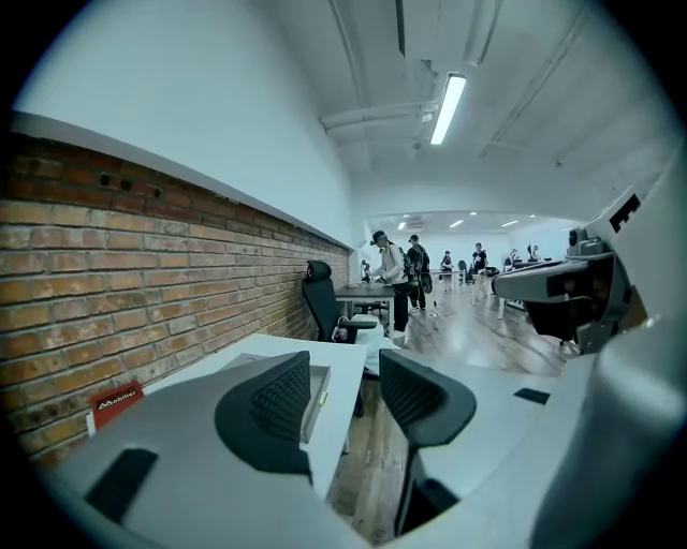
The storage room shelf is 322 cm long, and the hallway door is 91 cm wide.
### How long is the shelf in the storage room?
322 cm

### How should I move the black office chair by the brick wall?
Roll it gently by its backrest

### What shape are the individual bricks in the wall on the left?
The bricks are rectangular.

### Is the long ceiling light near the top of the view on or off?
The ceiling light is switched on.

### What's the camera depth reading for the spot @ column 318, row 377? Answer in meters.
0.43 m

